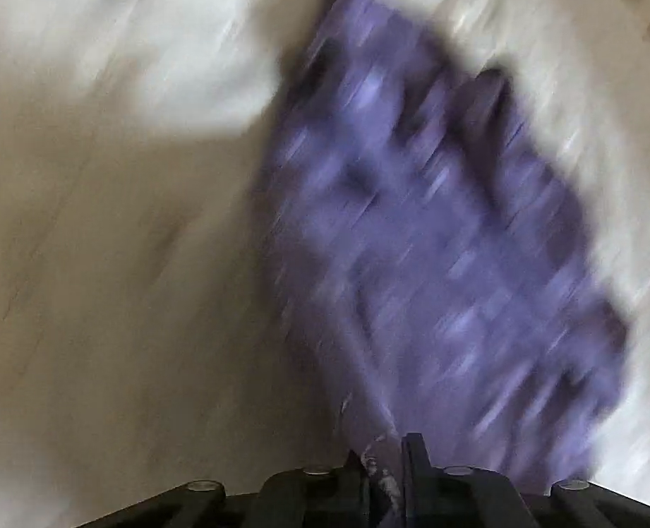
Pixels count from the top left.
Camera distance of the cream bedspread @ [44, 220] in cm?
=> It's 19.3 centimetres away.
So how far is point [69, 243] from the cream bedspread @ [44, 220] in cm?
=> My estimate is 1.5 centimetres.
Point [197, 294] vs point [449, 140], which is nearer the lens?
=> point [197, 294]
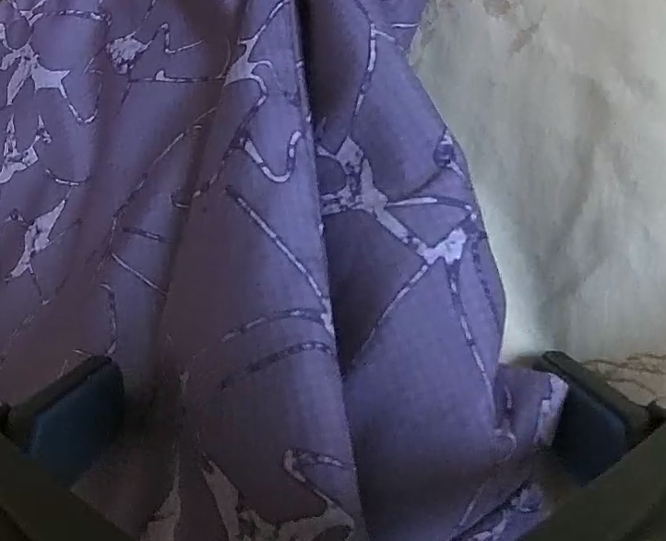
Camera distance of point [553, 168] in cm?
=> It's 14.1 centimetres away.
So how far is point [537, 157] from point [553, 168] in cm?
=> My estimate is 0.5 centimetres.
